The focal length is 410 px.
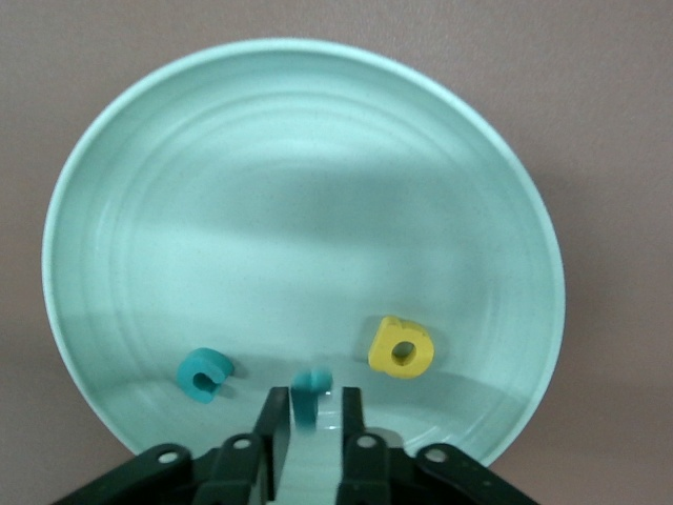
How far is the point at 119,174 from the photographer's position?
15.1 centimetres

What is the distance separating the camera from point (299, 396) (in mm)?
163

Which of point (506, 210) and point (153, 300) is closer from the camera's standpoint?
point (506, 210)

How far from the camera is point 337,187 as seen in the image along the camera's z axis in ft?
0.521

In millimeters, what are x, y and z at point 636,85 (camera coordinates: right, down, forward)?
(107, -61, 145)

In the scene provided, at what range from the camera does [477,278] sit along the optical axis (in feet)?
0.527

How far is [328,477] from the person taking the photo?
0.609ft

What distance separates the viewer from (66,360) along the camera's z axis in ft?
0.535

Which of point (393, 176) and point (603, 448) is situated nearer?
point (393, 176)

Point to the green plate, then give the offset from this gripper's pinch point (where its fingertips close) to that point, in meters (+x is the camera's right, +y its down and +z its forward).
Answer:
(305,168), offset (-0.003, -0.096, -0.007)

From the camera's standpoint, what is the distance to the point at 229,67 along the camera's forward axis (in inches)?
5.45

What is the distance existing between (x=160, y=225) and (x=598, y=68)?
17.5 cm

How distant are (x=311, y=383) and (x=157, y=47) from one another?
144 mm

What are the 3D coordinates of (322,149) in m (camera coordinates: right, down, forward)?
(-0.007, -0.041, 0.155)

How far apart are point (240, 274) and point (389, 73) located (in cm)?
9.7

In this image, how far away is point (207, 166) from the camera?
15.8cm

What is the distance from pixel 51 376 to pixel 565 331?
0.800ft

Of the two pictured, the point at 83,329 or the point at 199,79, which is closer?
the point at 199,79
